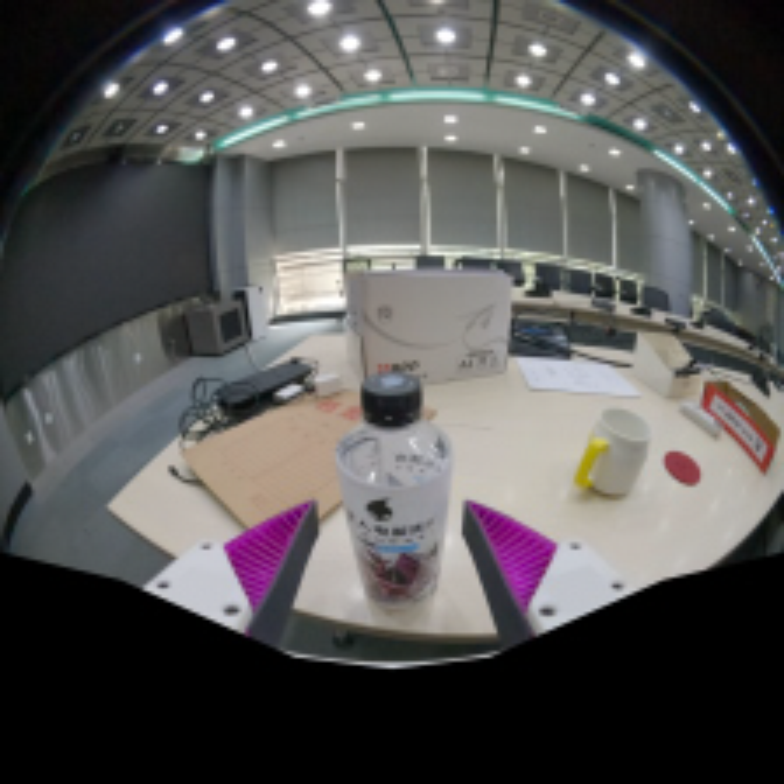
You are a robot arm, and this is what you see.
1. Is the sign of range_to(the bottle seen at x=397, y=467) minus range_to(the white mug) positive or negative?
negative
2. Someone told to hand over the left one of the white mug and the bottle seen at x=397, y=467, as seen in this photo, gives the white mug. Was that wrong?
yes
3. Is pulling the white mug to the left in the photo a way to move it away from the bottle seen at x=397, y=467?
no
